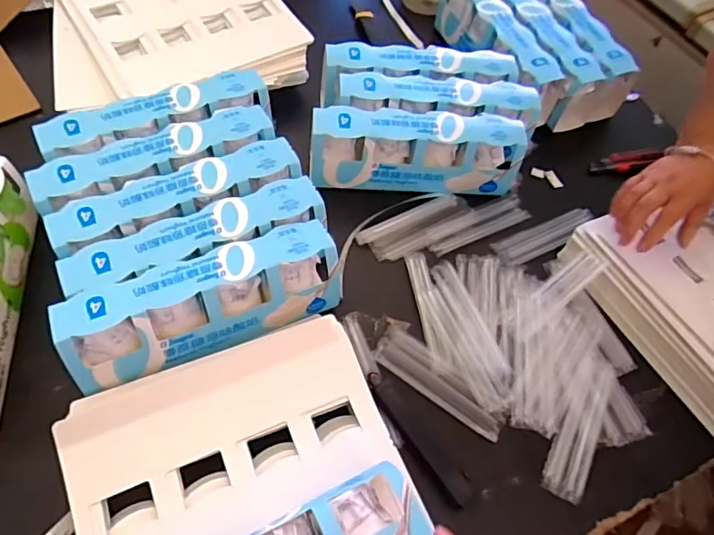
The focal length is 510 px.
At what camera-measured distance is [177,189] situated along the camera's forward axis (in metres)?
0.547

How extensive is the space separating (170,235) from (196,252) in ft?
0.108

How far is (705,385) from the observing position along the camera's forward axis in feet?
1.861

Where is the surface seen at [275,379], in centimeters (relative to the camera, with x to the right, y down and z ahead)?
(-7.9, 10.8, 50.1)

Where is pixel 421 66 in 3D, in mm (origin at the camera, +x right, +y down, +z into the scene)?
(89, -275, 696)

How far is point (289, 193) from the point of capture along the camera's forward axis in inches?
22.12

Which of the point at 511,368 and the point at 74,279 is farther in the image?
the point at 511,368

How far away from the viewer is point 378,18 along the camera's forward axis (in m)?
0.877

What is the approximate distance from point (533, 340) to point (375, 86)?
0.367m

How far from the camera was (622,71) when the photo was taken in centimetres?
74.0

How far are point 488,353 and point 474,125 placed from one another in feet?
0.918

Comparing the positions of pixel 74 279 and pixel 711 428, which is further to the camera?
pixel 711 428

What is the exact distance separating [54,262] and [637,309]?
633mm

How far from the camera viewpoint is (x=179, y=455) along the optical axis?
0.466 meters

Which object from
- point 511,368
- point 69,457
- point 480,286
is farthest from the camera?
point 480,286

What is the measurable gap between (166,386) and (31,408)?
0.500 feet

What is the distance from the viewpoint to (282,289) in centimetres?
52.6

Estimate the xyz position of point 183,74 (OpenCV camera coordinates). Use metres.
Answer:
(-0.235, -0.260, 0.680)

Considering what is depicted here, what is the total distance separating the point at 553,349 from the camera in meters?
0.581

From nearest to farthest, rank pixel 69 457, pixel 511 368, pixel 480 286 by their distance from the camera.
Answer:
pixel 69 457 → pixel 511 368 → pixel 480 286

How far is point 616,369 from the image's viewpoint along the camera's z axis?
1.952 ft

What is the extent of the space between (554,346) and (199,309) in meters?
0.386

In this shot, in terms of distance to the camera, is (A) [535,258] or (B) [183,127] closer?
(B) [183,127]
